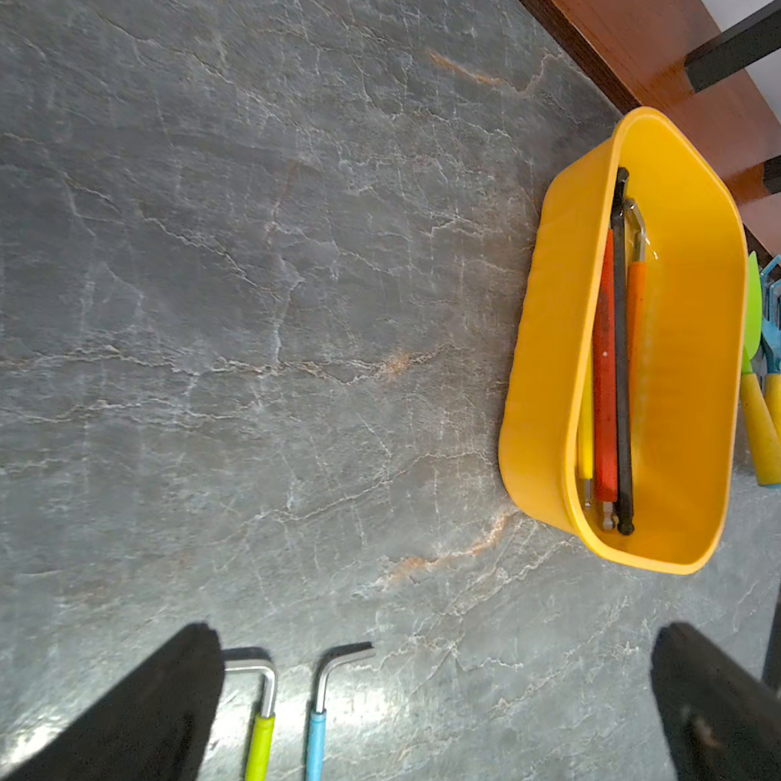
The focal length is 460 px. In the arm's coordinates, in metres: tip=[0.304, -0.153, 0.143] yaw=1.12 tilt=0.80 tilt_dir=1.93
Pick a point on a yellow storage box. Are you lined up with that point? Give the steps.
Yellow storage box: pixel (687, 357)
Where the gripper would land if lowered vertically: (261, 533)
Offset right in the image ~ 0.287 m
Offset up in the image ~ 0.090 m
Image right, in the arm's axes = (cos(yaw), sin(yaw)) = (cos(1.12), sin(1.12)) = (0.436, 0.900)
Image up, in the arm's axes = (-sin(yaw), cos(yaw)) = (-0.900, 0.436)
Move = offset right * image right + offset up * image up = 0.287 * (0.436, 0.900) + 0.090 * (-0.900, 0.436) = (0.044, 0.298) m
Target = tip + move = (0.304, -0.153) + (0.044, 0.298) = (0.348, 0.145) m
Distance to move = sqrt(0.044**2 + 0.298**2) = 0.301 m
Lined up (within 0.02 m)? 0.301 >= 0.02, so no
